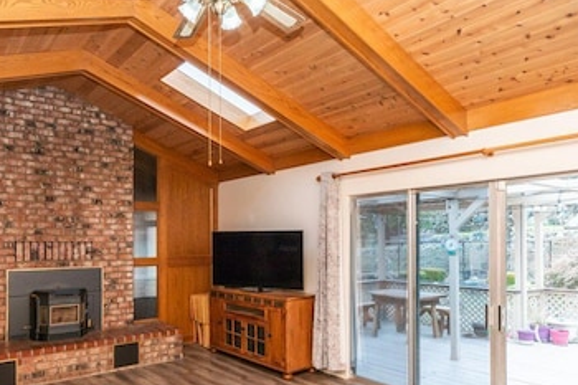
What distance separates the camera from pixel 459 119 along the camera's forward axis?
431 cm

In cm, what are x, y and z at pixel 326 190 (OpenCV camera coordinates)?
(38, 0, 535)

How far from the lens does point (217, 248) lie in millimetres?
6161

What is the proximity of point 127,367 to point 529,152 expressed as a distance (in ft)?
15.2

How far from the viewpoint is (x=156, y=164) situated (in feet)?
21.4

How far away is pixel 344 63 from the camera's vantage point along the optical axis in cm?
402

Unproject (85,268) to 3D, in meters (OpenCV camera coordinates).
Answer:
(-2.57, 0.95, 5.39)

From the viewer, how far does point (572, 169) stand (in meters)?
3.78

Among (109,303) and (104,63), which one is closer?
(104,63)

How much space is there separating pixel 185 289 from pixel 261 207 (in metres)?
1.73

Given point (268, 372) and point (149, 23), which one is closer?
point (149, 23)

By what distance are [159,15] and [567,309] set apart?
416cm

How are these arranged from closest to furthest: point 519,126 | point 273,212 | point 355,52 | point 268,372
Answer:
1. point 355,52
2. point 519,126
3. point 268,372
4. point 273,212

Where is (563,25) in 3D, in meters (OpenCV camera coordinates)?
(1.67, -1.01, 3.26)

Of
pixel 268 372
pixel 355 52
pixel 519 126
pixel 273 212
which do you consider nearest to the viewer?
pixel 355 52

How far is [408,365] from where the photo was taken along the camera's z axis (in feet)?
15.3

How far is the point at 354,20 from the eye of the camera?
10.7 feet

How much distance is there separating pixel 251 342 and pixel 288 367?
0.64 metres

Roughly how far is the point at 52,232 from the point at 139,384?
2107 millimetres

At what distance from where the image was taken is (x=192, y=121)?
5.44 meters

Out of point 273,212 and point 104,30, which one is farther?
point 273,212

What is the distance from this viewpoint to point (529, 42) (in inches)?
136

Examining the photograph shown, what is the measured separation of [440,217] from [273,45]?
2.26 meters
